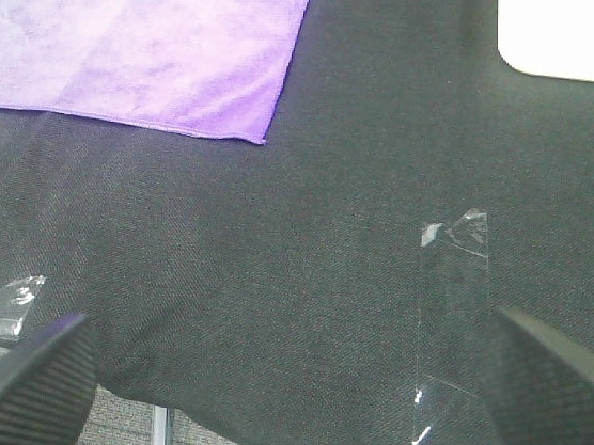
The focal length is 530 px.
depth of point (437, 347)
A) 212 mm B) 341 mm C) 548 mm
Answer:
B
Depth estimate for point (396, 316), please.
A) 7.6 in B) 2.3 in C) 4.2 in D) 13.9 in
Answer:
D
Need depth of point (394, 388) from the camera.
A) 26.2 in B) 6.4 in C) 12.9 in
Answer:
C
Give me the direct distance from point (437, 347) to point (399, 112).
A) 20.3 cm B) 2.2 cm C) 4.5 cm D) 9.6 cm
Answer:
A
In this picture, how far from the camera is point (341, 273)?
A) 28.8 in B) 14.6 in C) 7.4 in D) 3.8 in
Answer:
B
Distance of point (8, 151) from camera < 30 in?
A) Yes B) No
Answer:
A
